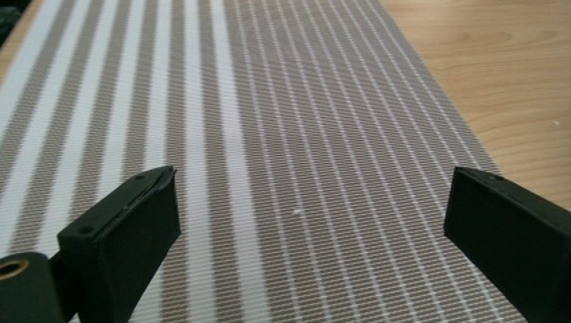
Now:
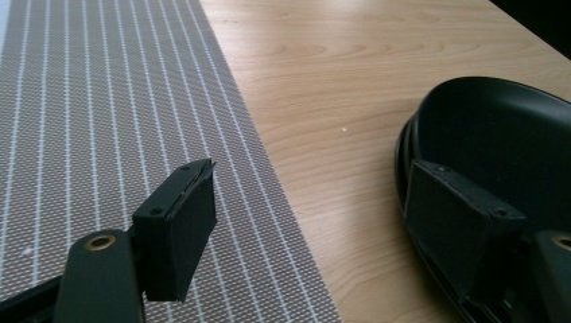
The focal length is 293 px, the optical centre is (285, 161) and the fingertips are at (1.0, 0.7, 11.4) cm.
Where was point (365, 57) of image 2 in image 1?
[559, 44]
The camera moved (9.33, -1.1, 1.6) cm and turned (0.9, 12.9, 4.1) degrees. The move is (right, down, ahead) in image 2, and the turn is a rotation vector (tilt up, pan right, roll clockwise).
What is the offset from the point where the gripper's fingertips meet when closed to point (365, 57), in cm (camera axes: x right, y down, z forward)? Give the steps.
Same point in image 1: (559, 44)
Lens distortion: small
Without the rotation = (559, 44) rotated by (-0.9, -12.9, -4.1) degrees = (447, 53)
Parallax in x = 447 − 365 = 82 px
Pixels from centre = 447 − 285 = 162 px
Depth = (focal length × move right − pixels from centre × move ahead) / parallax = (293 × 9.33 − 162 × 1.6) / 82 = (2733.69 − 259.2) / 82 = 2474.49 / 82 = 30.2 cm
Right of the camera = (x − centre x) × depth / focal length = (365 − 285) × 30.2 / 293 = 8.2 cm
Down from the camera = (y − centre y) × depth / focal length = (57 − 161) × 30.2 / 293 = -10.7 cm
From the fingertips = (right, down, depth) − fingertips = (8.2, -10.7, 30.2) − (1.0, 0.7, 11.4) = (7.2, -11.4, 18.8) cm
Is that point where the fingertips would close? no
